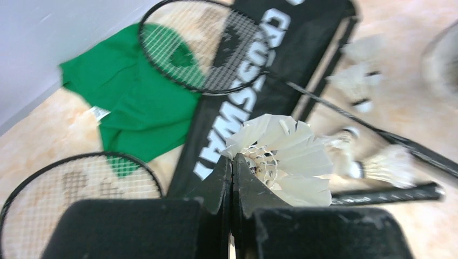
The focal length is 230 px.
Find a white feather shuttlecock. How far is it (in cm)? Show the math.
Location: (386, 167)
Endpoints: (381, 180), (389, 145)
Size in the image = sqrt((389 - 381)^2 + (180 - 145)^2) = 36 px
Physical size: about 5.6 cm
Depth = focal length * physical size / size in the image = 230 * 5.6 / 36 = 35.8 cm
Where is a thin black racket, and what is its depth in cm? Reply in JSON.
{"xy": [206, 46], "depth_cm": 42.1}
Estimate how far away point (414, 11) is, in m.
0.474
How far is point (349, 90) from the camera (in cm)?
39.1
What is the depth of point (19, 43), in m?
0.353
